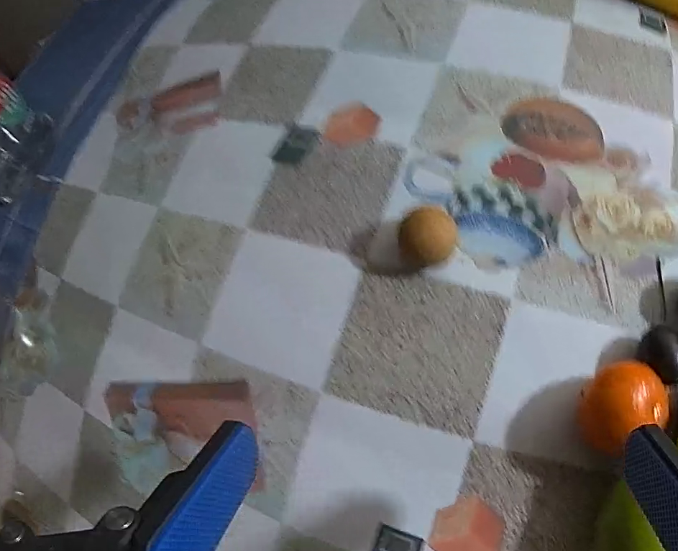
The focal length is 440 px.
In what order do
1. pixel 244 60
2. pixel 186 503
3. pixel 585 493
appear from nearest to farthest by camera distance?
pixel 186 503, pixel 585 493, pixel 244 60

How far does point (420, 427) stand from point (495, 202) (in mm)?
106

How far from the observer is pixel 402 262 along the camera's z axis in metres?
0.195

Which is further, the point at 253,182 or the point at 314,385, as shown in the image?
the point at 253,182

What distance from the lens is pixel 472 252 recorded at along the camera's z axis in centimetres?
18.8

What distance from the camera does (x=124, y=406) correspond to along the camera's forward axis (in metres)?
0.210

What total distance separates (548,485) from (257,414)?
129 mm

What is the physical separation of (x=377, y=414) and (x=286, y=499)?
56mm

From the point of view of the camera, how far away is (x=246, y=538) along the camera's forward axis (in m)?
0.173

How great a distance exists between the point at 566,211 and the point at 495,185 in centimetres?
3.6

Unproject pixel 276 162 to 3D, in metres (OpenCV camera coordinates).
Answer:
(-0.035, -0.060, 0.232)

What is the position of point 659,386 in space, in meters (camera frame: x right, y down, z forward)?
(0.114, 0.041, 0.125)

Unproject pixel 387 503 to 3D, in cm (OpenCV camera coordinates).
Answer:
(1.6, 9.3, 16.3)

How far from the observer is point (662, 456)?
0.075m

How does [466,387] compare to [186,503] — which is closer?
[186,503]

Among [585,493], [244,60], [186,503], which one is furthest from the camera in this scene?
[244,60]

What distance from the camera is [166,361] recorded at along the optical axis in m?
0.212

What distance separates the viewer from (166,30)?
30.6 cm

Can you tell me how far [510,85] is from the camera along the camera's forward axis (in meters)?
0.210

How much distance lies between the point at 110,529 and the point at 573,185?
215 mm

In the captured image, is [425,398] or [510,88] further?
[510,88]

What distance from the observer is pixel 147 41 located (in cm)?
30.9

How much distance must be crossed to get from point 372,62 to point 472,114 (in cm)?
7.1
